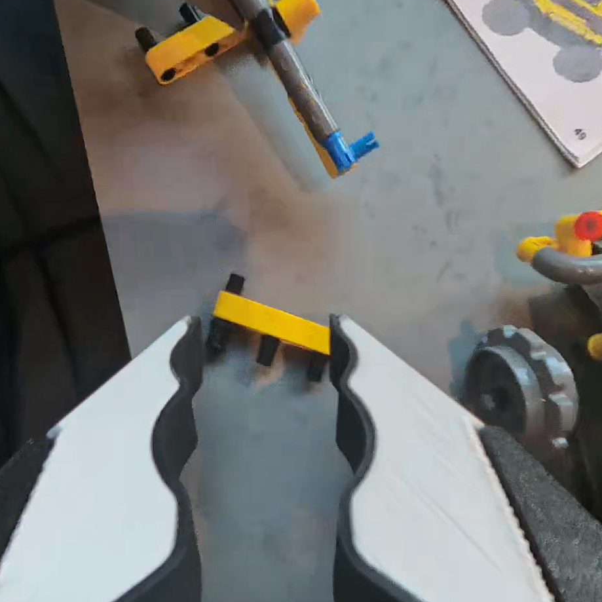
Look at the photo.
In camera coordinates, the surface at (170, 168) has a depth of 17.3cm.
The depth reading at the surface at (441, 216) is 18.2cm.
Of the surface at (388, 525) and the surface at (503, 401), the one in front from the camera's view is the surface at (388, 525).
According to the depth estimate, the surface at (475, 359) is 15.9cm from the camera.
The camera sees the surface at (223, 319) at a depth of 15.9cm.
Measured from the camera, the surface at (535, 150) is 19.0cm away.
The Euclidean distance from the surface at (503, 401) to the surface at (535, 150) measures 8.9cm.
